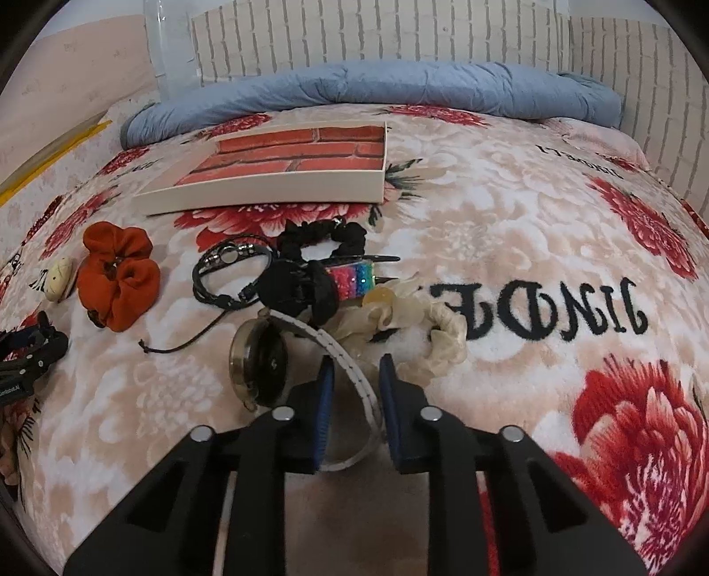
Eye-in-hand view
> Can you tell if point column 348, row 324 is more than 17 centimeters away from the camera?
no
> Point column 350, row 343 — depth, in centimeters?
around 12.7 centimeters
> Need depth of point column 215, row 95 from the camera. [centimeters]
around 69.2 centimeters
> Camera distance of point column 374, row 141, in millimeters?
around 397 millimeters
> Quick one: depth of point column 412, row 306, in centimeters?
around 13.1 centimeters
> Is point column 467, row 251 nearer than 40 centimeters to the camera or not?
yes
